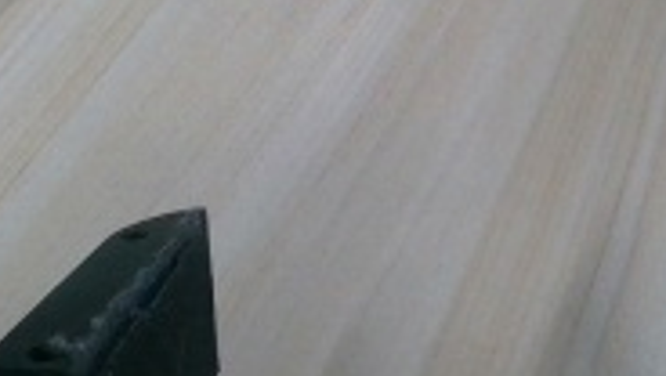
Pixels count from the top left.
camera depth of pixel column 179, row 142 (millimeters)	158
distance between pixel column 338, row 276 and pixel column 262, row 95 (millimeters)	43
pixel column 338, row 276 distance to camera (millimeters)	144
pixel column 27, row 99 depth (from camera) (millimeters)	164
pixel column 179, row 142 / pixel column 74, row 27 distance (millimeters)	37
